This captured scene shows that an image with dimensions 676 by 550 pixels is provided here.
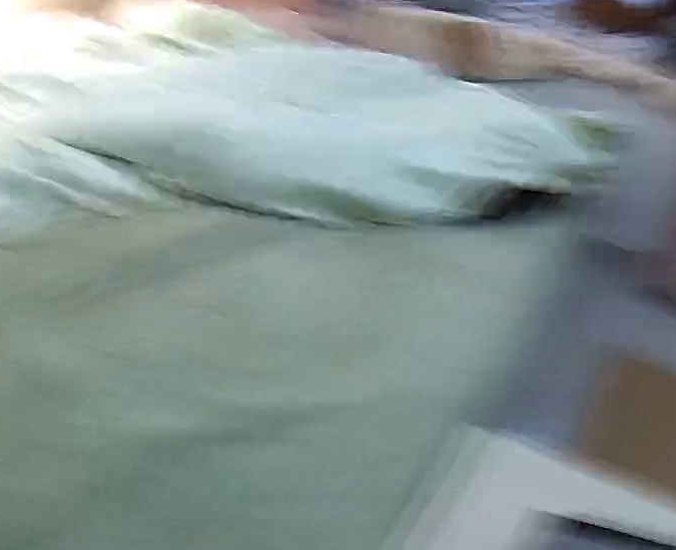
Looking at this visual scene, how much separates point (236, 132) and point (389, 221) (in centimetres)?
24.8

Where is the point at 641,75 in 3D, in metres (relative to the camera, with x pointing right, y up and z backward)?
(0.851, 0.620, -1.582)

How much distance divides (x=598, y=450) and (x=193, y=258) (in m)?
0.861

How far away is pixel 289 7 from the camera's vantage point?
6.500ft

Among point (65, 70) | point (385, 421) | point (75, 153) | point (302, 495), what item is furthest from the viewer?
point (65, 70)

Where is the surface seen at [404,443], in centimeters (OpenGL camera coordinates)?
(5.1, -13.0, -46.5)

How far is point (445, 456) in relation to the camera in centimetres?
45.8

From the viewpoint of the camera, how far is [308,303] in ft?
2.079

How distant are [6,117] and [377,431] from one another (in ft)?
3.026

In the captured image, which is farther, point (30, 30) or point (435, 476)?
point (30, 30)

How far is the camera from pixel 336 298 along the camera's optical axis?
25.50 inches

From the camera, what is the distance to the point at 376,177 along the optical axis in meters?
0.823

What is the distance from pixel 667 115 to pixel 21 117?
1.626 m

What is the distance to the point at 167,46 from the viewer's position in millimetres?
1435

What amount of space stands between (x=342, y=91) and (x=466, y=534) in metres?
1.054

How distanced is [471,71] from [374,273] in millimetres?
1358

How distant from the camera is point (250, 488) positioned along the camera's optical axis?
0.413 m

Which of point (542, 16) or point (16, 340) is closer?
point (16, 340)

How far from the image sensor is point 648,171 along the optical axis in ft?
5.494

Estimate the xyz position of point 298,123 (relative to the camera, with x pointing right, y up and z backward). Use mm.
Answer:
(-60, 223, -885)

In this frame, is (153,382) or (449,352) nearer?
(153,382)

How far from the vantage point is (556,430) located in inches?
45.13

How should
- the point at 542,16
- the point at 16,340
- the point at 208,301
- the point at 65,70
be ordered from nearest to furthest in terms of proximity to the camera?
the point at 16,340 < the point at 208,301 < the point at 65,70 < the point at 542,16
